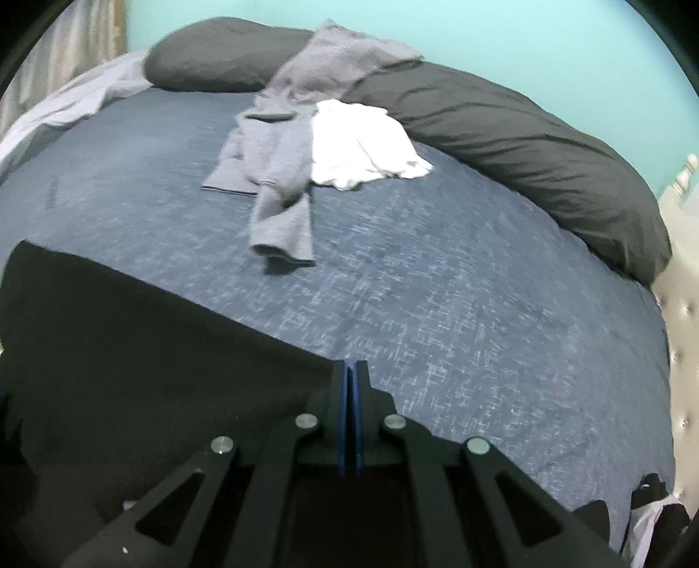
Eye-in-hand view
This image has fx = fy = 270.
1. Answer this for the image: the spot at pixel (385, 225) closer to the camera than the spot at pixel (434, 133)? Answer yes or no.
Yes.
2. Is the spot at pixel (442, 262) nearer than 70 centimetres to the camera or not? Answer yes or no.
Yes.
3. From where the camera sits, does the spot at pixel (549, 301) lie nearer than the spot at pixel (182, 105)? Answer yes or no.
Yes.
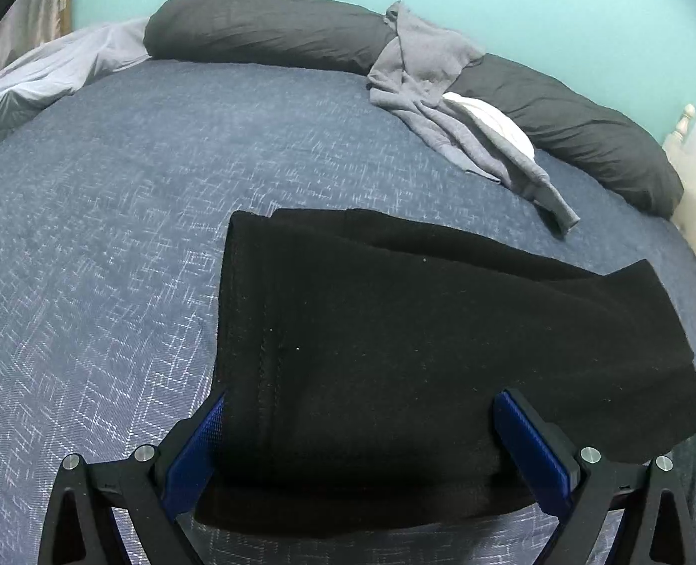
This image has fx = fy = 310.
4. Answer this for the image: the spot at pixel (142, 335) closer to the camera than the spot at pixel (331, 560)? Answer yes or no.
No.
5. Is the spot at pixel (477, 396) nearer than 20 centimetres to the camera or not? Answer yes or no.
Yes.
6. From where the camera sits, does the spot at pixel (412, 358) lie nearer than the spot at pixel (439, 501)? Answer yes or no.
No.
